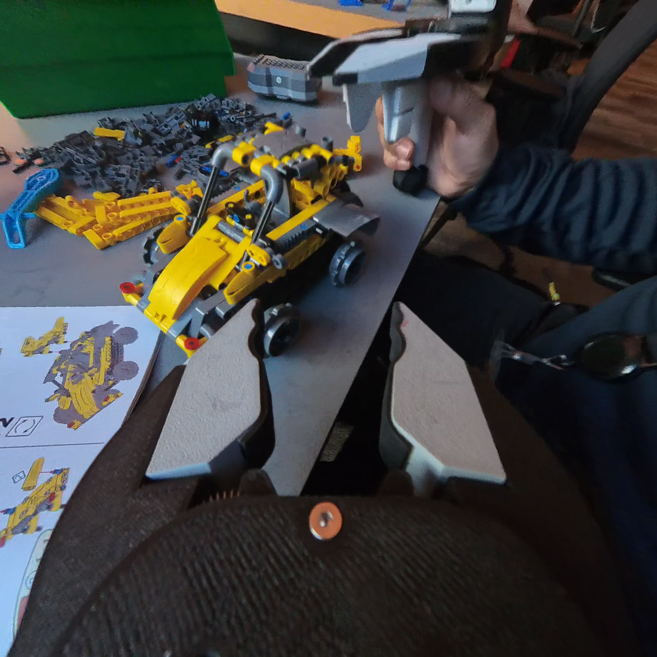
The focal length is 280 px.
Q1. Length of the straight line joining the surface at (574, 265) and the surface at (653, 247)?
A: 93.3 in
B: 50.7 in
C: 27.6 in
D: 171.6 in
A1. B

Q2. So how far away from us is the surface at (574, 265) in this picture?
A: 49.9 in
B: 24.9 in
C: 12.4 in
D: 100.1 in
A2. A

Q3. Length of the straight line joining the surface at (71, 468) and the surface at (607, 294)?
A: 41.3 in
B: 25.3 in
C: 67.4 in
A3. C

